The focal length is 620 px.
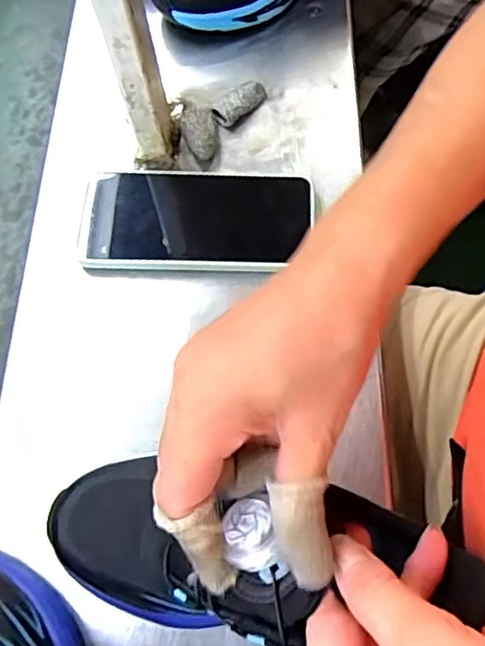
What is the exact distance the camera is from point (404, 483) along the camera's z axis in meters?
0.407

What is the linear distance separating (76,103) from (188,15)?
11.5 cm

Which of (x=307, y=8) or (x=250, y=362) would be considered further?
(x=307, y=8)

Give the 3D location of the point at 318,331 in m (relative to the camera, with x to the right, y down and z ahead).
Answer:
(0.029, 0.003, 0.231)

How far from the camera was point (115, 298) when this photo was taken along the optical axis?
0.434m

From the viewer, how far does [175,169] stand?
465 millimetres

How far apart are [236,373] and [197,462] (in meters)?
0.036

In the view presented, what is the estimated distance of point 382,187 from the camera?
24.3 centimetres

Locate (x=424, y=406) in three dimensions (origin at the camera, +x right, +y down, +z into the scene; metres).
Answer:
(0.125, 0.056, 0.419)

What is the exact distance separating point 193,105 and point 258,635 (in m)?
0.381

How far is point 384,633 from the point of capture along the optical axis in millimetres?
212

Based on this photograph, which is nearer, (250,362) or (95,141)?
(250,362)

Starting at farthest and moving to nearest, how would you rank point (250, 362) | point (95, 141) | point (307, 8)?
point (307, 8)
point (95, 141)
point (250, 362)

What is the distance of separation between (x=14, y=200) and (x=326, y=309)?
1.117 ft

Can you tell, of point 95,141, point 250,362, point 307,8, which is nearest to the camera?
point 250,362

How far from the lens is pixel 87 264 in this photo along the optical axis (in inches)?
17.03

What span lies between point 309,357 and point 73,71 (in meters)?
0.379

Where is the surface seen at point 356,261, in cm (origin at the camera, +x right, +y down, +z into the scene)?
(4.4, -2.4, 23.4)

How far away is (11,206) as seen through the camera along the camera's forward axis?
489 millimetres

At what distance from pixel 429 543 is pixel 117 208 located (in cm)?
30.0

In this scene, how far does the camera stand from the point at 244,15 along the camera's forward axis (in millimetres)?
508

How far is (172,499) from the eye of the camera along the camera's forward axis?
0.782ft
